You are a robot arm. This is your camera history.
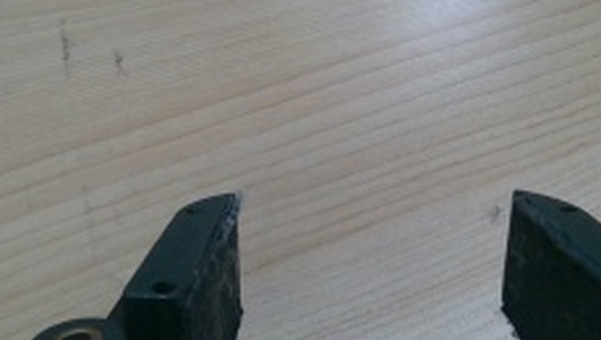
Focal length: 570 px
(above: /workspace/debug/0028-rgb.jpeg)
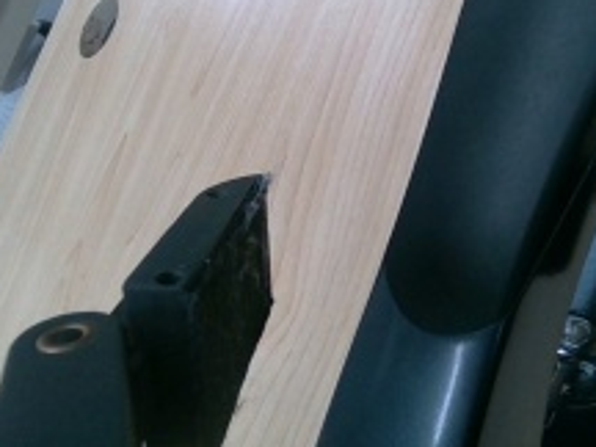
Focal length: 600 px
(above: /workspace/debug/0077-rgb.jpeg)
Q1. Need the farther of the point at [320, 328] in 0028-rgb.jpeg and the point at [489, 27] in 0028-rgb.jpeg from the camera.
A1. point at [489, 27] in 0028-rgb.jpeg

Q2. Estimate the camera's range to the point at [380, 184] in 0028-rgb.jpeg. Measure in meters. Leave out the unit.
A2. 0.192

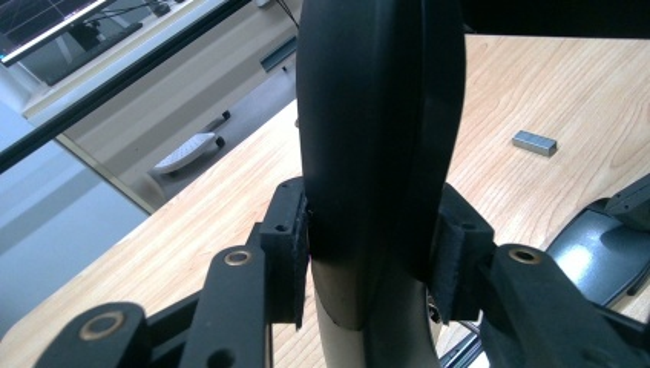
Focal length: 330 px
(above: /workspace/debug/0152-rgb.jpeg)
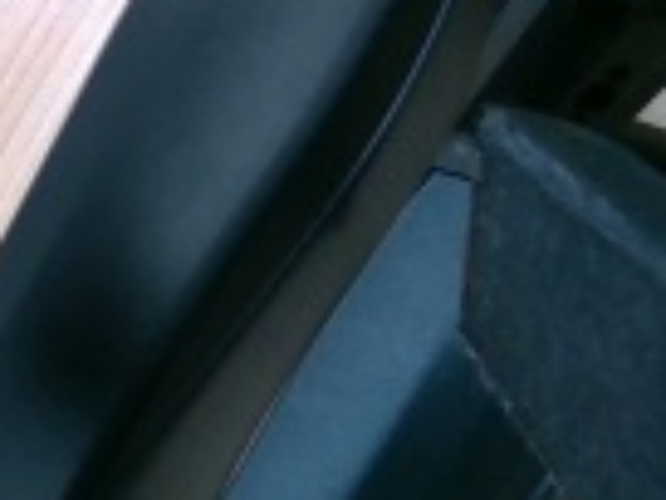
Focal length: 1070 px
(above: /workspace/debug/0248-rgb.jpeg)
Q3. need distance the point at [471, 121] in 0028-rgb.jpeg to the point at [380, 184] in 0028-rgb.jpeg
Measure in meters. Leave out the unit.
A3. 0.045

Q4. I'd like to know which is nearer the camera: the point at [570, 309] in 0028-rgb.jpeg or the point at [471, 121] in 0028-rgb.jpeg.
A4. point at [570, 309] in 0028-rgb.jpeg

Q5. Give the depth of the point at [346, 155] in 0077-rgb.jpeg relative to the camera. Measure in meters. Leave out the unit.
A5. 0.255

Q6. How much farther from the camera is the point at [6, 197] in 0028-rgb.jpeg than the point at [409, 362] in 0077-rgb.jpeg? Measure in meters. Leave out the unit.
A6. 0.096

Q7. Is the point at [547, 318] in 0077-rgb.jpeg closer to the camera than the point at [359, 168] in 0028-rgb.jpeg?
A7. Yes.

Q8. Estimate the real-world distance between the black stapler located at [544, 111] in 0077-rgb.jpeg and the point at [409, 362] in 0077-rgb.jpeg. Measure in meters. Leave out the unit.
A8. 0.048

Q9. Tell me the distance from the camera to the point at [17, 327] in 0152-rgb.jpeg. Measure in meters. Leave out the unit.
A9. 0.485

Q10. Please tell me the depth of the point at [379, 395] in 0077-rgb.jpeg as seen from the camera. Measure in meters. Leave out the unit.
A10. 0.104

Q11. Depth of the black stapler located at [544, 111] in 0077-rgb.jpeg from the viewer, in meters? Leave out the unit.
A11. 0.090

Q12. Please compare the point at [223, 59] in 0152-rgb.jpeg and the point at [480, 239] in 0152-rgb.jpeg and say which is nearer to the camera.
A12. point at [480, 239] in 0152-rgb.jpeg

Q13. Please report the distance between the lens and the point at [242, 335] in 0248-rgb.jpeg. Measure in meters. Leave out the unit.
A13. 0.094

